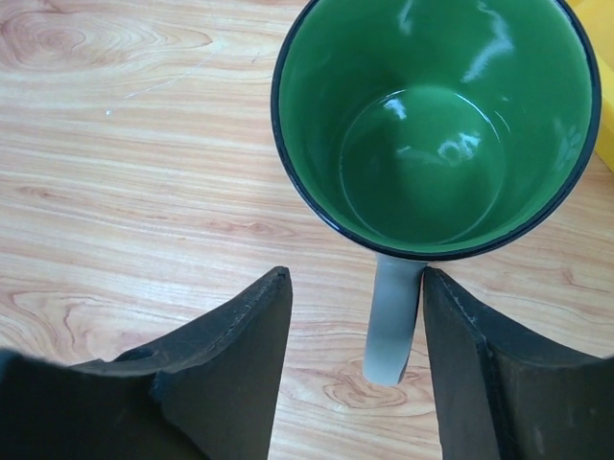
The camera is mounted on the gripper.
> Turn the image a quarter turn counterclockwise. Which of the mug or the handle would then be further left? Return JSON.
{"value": "the mug"}
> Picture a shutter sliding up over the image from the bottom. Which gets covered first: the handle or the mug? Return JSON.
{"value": "the handle"}
